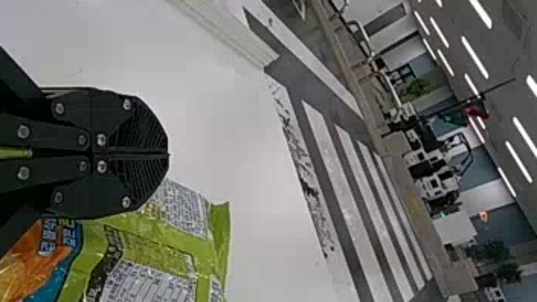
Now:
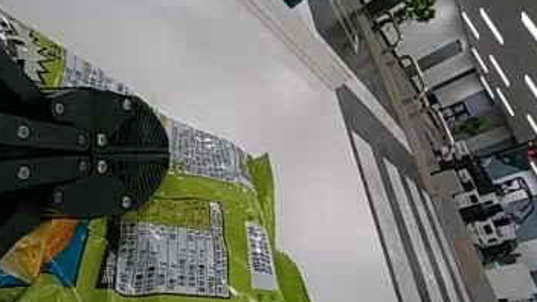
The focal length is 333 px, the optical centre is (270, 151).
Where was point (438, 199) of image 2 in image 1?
[389, 159]
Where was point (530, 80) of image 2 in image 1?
[466, 40]
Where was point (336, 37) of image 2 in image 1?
[282, 6]
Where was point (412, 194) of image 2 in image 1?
[364, 157]
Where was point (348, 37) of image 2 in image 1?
[294, 5]
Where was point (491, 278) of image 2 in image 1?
[438, 227]
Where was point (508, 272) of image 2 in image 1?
[452, 220]
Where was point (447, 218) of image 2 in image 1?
[398, 177]
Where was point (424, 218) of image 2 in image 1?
[377, 179]
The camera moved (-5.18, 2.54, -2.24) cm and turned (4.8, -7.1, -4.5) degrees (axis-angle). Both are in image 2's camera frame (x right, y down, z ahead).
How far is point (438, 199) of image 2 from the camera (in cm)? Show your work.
Match in image 1: (389, 159)
Lens distortion: small
Corrected for the turn = (389, 159) rotated by (-4.8, 7.1, 4.5) degrees = (437, 200)
Shift in x = 437 − 438 = -1 px, too small to triangulate
Depth by eye ≈ 626.1 cm
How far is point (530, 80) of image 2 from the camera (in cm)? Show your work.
Match in image 1: (466, 40)
Lens distortion: small
Corrected for the turn = (466, 40) rotated by (-4.8, 7.1, 4.5) degrees = (529, 80)
Shift in x = 529 − 530 = -1 px, too small to triangulate
Depth by eye ≈ 722.9 cm
